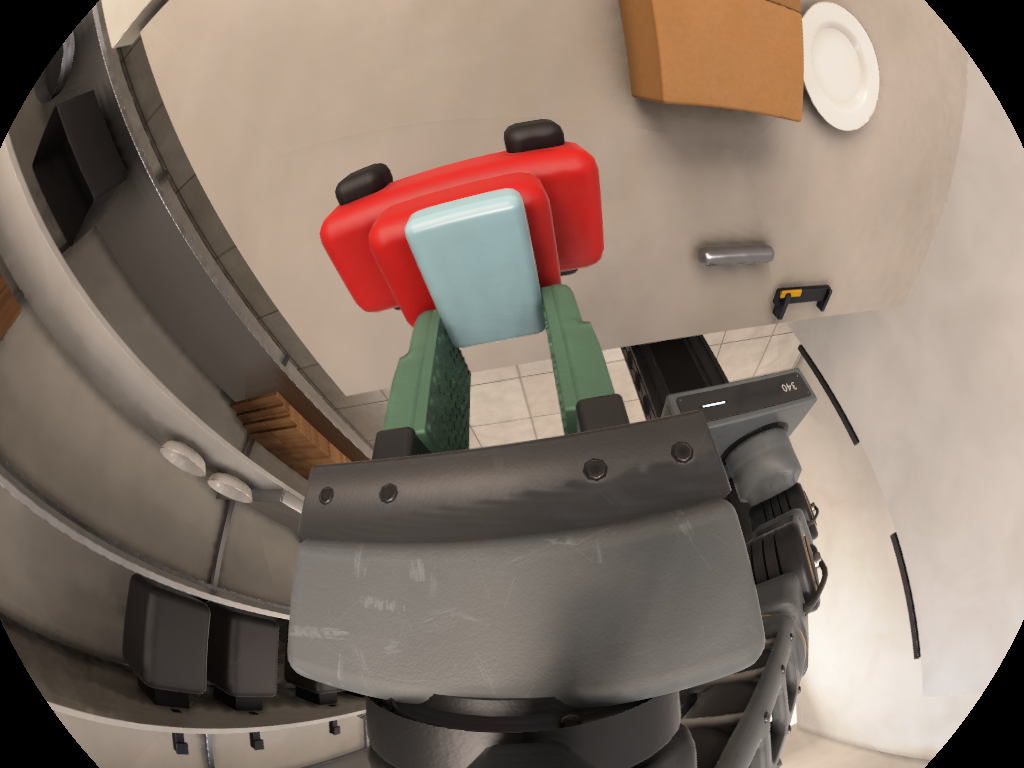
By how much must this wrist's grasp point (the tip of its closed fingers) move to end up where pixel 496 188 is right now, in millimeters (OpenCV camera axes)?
(-1, -41, -38)

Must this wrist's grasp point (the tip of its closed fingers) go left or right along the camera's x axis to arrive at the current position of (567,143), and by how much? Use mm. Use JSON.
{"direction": "right", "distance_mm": 26}

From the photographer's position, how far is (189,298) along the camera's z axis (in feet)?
2.38

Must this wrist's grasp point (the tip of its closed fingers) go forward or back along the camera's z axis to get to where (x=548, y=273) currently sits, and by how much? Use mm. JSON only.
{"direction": "back", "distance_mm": 19}

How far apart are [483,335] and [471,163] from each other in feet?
0.23

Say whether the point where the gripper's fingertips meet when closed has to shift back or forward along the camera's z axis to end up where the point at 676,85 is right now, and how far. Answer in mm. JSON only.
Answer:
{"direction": "forward", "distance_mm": 42}

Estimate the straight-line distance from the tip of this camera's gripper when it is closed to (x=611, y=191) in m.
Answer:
0.29

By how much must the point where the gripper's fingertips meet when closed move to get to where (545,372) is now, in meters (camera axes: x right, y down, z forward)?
(0.185, -0.043, 1.698)

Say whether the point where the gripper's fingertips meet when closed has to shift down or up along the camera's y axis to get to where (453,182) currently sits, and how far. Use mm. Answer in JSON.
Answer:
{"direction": "up", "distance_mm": 55}

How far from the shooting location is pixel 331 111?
22.8 centimetres

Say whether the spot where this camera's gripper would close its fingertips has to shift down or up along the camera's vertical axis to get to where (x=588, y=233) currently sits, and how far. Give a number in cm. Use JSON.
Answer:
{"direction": "up", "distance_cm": 4.1}

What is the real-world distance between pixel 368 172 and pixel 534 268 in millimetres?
85

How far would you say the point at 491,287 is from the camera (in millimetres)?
101

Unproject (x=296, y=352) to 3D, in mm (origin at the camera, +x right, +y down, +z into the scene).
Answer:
(-1172, -171, 1588)

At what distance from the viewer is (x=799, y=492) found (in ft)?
1.32

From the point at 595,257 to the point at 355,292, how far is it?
10.7 centimetres

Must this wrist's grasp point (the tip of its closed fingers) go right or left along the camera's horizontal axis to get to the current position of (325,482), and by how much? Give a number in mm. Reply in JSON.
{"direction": "left", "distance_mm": 41}

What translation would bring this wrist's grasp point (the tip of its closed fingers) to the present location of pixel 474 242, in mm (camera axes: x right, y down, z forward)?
(-7, -21, -41)

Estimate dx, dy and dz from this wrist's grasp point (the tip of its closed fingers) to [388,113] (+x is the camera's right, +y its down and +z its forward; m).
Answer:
(-0.116, -0.245, 0.112)

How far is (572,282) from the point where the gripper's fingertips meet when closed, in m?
0.32
